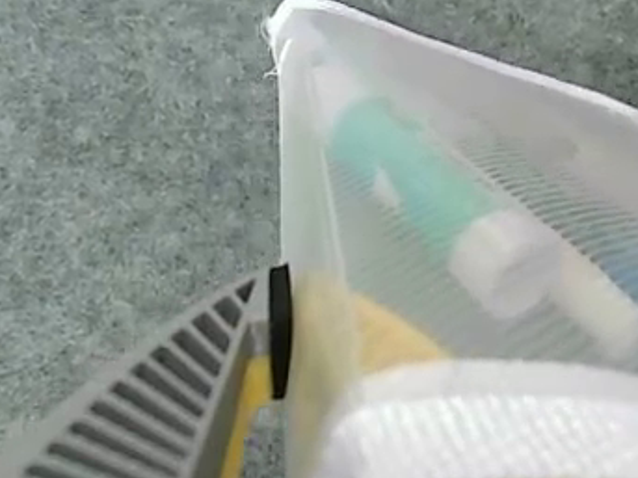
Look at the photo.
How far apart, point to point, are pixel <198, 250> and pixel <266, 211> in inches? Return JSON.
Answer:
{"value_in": 1.0}
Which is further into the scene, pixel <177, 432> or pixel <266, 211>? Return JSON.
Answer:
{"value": "pixel <266, 211>"}
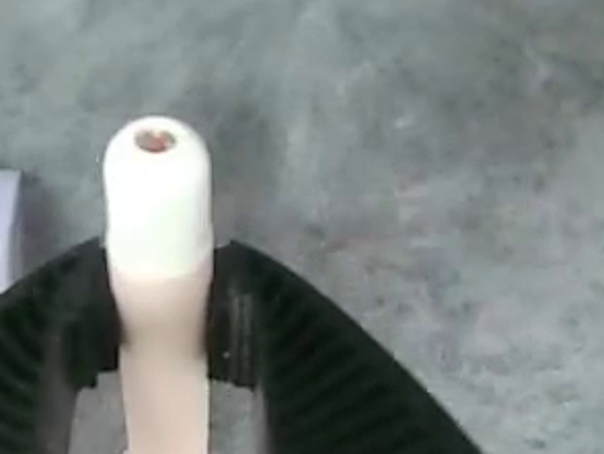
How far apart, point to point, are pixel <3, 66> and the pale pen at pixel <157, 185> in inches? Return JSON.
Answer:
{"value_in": 1.0}
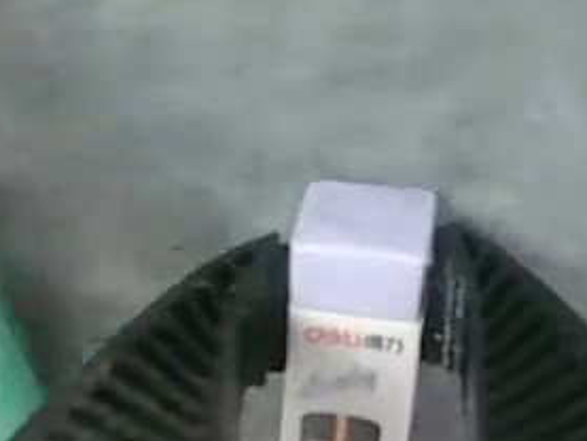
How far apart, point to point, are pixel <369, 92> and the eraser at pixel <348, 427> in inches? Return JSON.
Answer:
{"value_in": 1.7}
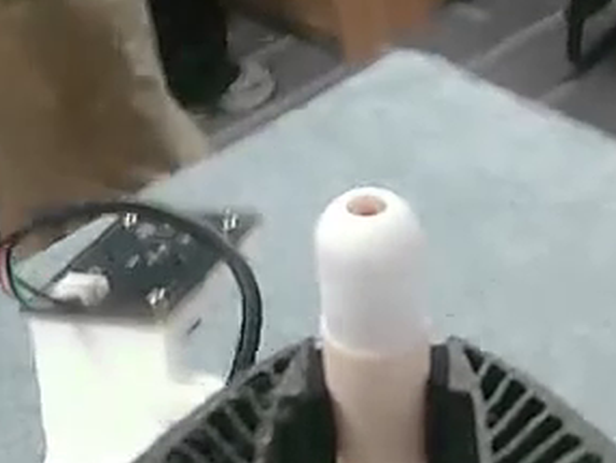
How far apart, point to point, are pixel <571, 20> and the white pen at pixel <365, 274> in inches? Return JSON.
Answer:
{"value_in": 65.6}
